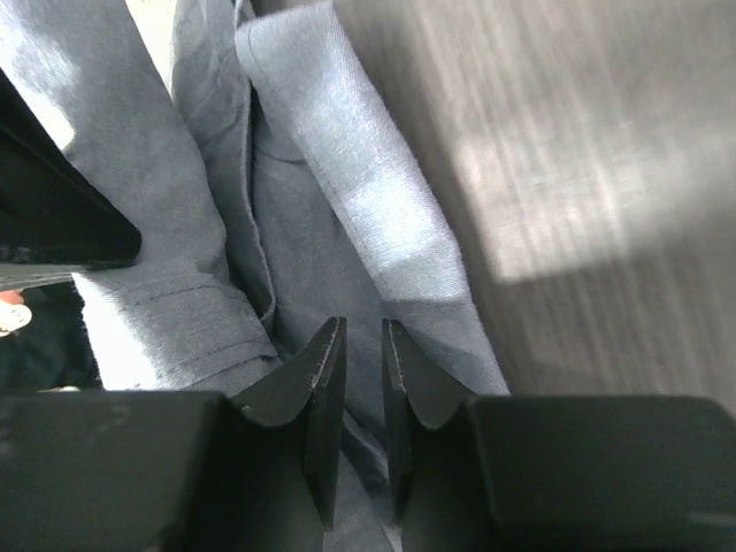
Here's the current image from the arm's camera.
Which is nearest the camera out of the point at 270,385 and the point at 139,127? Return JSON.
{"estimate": "point at 270,385"}
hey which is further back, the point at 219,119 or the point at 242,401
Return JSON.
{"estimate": "point at 219,119"}
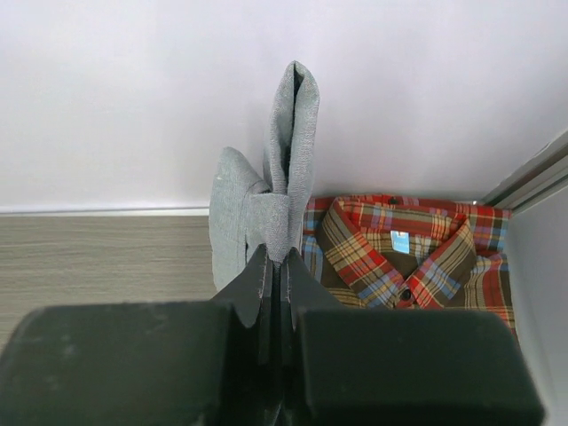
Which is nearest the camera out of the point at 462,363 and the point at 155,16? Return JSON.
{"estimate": "point at 462,363"}
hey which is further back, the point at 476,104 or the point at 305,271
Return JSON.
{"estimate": "point at 476,104"}
